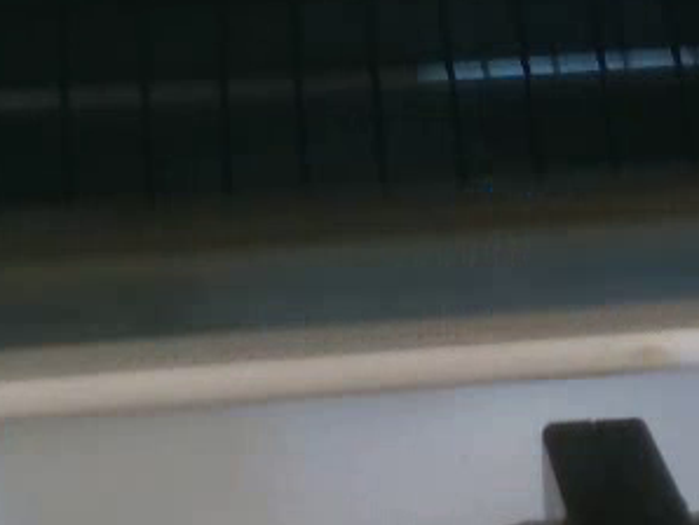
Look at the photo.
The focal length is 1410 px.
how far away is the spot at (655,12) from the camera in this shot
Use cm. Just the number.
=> 47.3
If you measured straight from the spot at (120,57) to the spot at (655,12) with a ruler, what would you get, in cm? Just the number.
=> 17.7
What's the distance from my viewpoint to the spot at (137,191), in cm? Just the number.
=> 44.8
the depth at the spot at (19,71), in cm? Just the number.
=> 46.2
